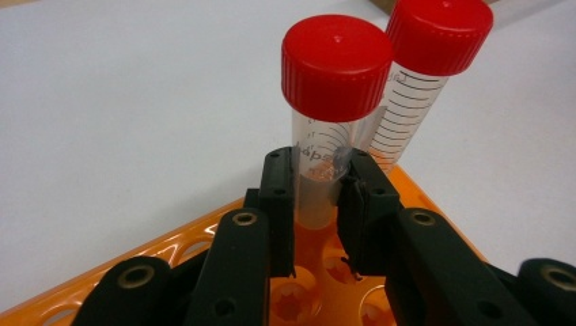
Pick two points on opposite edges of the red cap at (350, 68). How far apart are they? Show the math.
Physical size ~ 1.6 cm
Opposite edges: (283, 68), (389, 68)
Size in pixels = 389 - 283 = 106 px
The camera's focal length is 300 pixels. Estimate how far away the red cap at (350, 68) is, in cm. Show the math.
Depth = focal length * physical size / size in pixels = 300 * 1.6 / 106 = 4.5 cm
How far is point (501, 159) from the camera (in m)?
0.188
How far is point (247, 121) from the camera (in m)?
0.198
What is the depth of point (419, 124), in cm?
8.3
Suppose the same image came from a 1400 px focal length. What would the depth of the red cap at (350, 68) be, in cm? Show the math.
Depth = focal length * physical size / size in pixels = 1400 * 1.6 / 106 = 21.1 cm
